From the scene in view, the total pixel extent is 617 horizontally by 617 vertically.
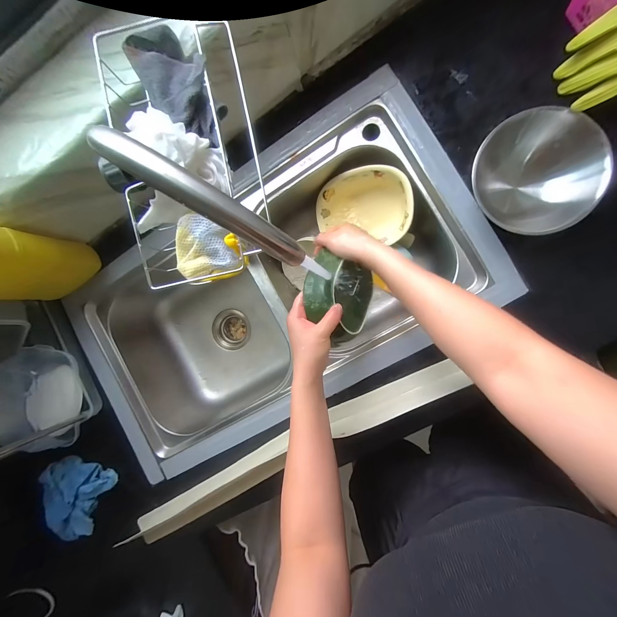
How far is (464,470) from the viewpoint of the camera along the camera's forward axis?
38.1 cm

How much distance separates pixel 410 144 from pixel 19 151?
0.59 meters

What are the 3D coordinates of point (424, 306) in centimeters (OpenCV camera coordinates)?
(14.1, -0.2, 34.5)

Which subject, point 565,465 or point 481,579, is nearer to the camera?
point 481,579

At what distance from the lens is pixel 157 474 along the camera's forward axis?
0.58 m

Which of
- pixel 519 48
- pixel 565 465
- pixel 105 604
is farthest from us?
pixel 105 604

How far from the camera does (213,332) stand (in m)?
0.77

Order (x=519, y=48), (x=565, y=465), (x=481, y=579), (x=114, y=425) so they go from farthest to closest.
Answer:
(x=114, y=425)
(x=519, y=48)
(x=565, y=465)
(x=481, y=579)

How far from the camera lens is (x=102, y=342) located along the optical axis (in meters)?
0.60

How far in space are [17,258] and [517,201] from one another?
79.5 cm

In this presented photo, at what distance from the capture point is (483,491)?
345 millimetres

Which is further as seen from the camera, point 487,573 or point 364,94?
point 364,94

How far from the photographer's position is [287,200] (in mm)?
568

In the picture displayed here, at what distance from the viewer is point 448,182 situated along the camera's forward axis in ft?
1.52

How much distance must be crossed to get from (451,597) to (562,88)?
631 millimetres

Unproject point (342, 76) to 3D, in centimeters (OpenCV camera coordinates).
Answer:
(5.9, -39.7, 48.4)

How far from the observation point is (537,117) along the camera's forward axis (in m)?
0.35

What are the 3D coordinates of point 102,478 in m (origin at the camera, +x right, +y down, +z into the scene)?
(-0.425, 0.350, 0.582)

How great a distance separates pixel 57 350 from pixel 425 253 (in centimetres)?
77.8

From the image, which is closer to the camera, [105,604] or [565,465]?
[565,465]

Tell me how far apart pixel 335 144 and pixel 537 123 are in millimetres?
290

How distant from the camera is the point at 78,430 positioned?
22.63 inches

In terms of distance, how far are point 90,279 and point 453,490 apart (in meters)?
0.73
